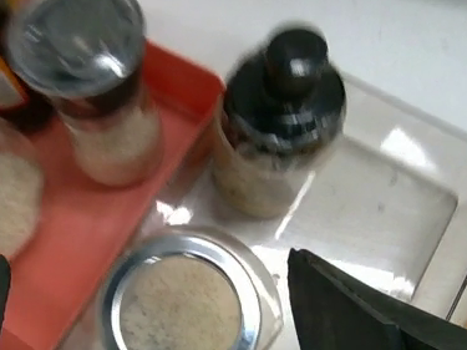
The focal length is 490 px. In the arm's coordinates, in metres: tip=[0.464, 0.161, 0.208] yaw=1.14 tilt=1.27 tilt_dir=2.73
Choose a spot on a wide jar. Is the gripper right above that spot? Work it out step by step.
Wide jar: at (177, 314)
Spot straight below the gripper: (162, 305)
Gap right in the image ≈ 0.006 m
Gap up in the image ≈ -0.004 m
Image right, in the arm's axes = (cos(yaw), sin(yaw)) = (cos(1.14), sin(1.14)) = (0.418, 0.909)
Image up, in the arm's axes = (-sin(yaw), cos(yaw)) = (-0.909, 0.418)
Move = gap right × image right + gap up × image up = 0.006 × (0.418, 0.909) + (-0.004) × (-0.909, 0.418) = (0.006, 0.004) m
Goal = tip + move = (0.464, 0.161) + (0.006, 0.004) = (0.470, 0.165) m
Length of the move = √(0.006² + 0.004²) = 0.007 m
Lined up (within 0.02 m)? 0.007 < 0.02, so yes
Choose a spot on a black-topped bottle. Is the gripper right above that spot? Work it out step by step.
Black-topped bottle: at (277, 121)
Spot straight below the gripper: (162, 305)
Gap right in the image ≈ 0.053 m
Gap up in the image ≈ 0.076 m
Image right, in the arm's axes = (cos(yaw), sin(yaw)) = (cos(1.14), sin(1.14)) = (0.418, 0.909)
Image up, in the arm's axes = (-sin(yaw), cos(yaw)) = (-0.909, 0.418)
Move = gap right × image right + gap up × image up = 0.053 × (0.418, 0.909) + 0.076 × (-0.909, 0.418) = (-0.047, 0.080) m
Goal = tip + move = (0.464, 0.161) + (-0.047, 0.080) = (0.417, 0.241) m
Length of the move = √((-0.047)² + 0.080²) = 0.093 m
Lined up (within 0.02 m)? 0.093 ≥ 0.02, so no
